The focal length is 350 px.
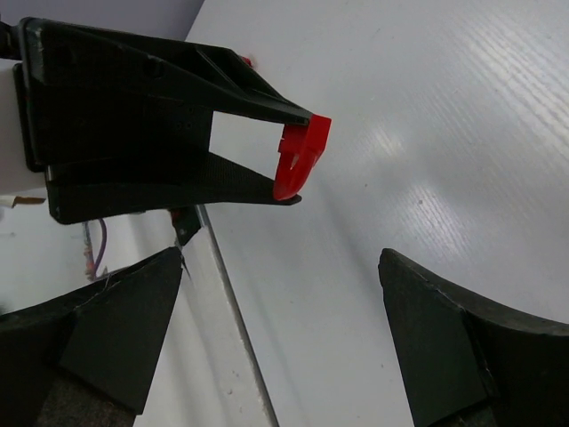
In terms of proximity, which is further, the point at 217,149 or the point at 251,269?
the point at 217,149

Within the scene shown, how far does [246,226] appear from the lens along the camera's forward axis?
51.8 cm

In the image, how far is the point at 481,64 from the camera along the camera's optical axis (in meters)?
0.291

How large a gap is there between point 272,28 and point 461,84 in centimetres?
29.7

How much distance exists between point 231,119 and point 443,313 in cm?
52.0

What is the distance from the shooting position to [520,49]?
0.271m

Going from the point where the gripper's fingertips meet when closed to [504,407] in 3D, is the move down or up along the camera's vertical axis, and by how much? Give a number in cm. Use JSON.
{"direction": "down", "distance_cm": 1.8}

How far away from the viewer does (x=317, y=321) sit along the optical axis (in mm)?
413

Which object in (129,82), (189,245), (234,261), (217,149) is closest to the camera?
(129,82)

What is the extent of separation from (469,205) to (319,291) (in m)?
0.194

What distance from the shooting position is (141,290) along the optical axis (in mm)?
110

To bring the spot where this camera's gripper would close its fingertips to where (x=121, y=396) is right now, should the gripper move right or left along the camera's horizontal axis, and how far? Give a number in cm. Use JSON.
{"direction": "left", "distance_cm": 4.3}

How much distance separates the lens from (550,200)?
254mm

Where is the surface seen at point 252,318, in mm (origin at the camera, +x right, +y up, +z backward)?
(-57, -153, -502)

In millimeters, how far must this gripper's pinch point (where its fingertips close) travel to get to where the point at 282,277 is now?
317

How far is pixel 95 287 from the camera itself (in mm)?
99

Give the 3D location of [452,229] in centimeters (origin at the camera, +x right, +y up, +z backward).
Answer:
(14.1, -1.6, -30.5)

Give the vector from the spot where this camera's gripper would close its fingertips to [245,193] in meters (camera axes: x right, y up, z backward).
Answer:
(-0.019, 0.028, -0.039)

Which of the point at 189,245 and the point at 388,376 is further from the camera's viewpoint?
the point at 189,245

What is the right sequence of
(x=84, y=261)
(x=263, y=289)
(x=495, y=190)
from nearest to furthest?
1. (x=495, y=190)
2. (x=263, y=289)
3. (x=84, y=261)

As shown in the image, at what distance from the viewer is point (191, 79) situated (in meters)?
0.156

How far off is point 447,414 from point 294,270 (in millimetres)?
363

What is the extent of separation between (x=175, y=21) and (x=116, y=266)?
0.627 meters

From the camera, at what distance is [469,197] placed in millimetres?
295

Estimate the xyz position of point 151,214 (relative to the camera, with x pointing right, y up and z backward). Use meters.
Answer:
(-0.313, -0.007, -0.779)

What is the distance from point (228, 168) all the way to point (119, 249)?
0.834 metres

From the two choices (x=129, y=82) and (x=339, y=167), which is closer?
(x=129, y=82)
